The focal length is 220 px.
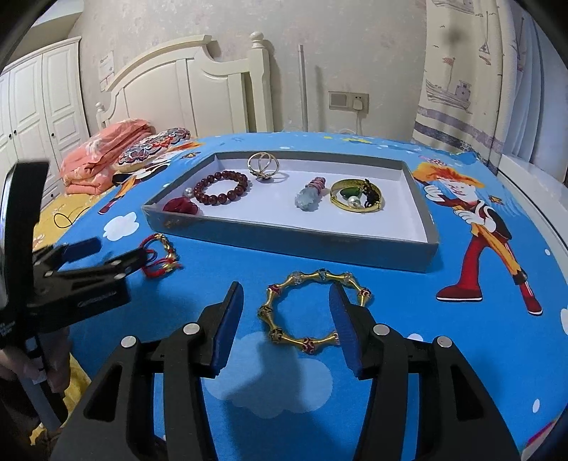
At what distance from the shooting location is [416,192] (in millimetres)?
203

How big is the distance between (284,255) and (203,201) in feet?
0.448

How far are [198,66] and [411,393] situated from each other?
1.291 metres

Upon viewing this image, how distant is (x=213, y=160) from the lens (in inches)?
12.83

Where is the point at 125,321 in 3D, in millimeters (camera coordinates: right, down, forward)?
(-132, 72, 135)

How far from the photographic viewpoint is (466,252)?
16.5 cm

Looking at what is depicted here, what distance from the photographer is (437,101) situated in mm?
457

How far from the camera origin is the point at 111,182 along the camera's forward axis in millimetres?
843

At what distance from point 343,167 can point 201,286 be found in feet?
0.774

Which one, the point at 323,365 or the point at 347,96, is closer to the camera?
the point at 323,365

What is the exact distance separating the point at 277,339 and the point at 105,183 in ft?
3.962

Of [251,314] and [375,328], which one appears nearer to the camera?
[375,328]

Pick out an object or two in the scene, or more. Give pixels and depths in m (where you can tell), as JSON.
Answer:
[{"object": "curtain", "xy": [462, 71]}, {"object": "pale stone pendant", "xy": [308, 196], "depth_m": 0.232}, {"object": "gold segmented bangle", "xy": [313, 310]}, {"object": "gold brooch", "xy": [356, 196], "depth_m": 0.238}, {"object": "dark red bead bracelet", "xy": [220, 187]}, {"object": "grey tray", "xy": [422, 212], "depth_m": 0.180}]

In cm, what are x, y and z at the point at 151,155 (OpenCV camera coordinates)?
(-53.6, -31.6, 71.1)

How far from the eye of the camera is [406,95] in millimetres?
690

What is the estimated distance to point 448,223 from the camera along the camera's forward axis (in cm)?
20.3

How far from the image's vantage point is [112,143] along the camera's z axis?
84.4cm

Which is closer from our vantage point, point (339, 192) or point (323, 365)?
point (323, 365)
